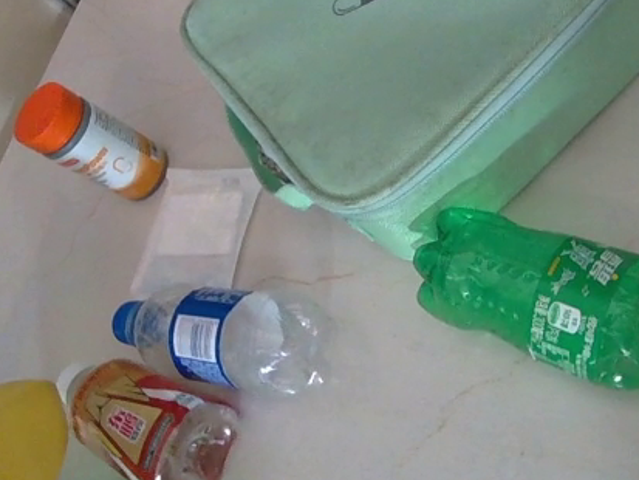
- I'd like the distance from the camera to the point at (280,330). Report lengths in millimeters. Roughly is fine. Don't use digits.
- three hundred thirty-seven millimetres
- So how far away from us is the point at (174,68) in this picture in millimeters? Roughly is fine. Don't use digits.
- five hundred sixty-seven millimetres
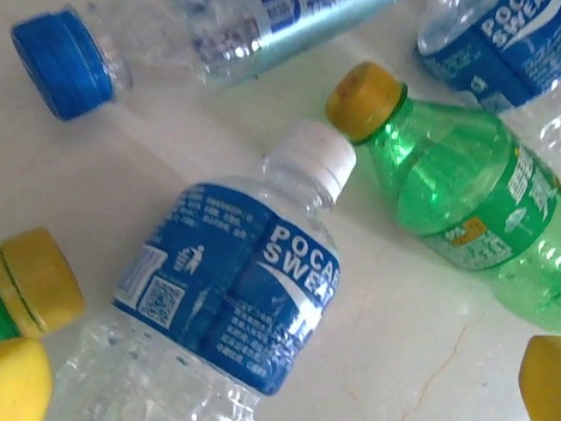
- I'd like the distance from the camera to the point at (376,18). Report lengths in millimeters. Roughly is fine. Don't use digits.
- two hundred thirty-five millimetres
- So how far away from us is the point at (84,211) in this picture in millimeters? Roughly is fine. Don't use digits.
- one hundred seventy-four millimetres
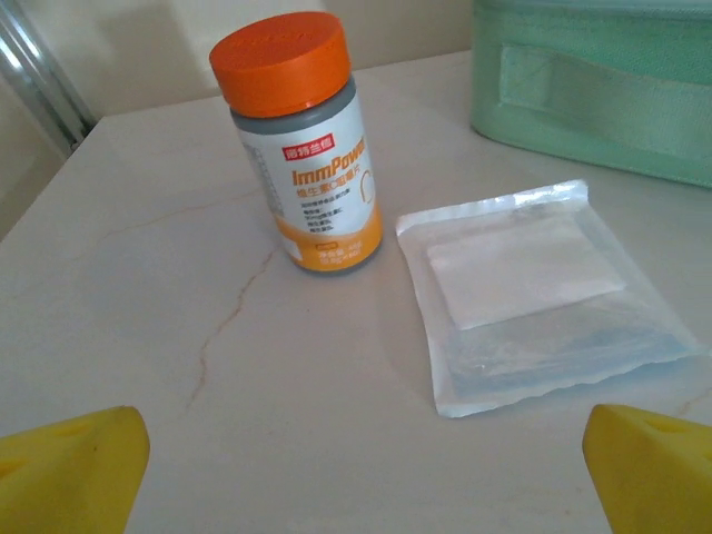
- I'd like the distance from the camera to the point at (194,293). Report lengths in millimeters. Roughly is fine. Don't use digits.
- two hundred thirty-two millimetres
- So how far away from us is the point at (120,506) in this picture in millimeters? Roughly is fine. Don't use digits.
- eighty-six millimetres
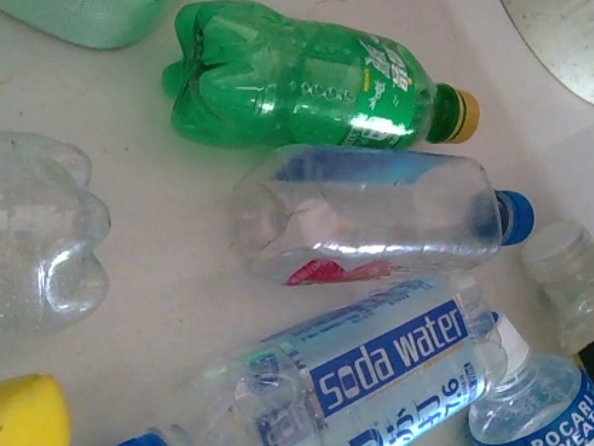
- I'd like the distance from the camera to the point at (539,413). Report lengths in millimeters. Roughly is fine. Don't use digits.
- two hundred forty-six millimetres
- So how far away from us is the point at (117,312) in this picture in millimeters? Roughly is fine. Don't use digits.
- two hundred seventeen millimetres
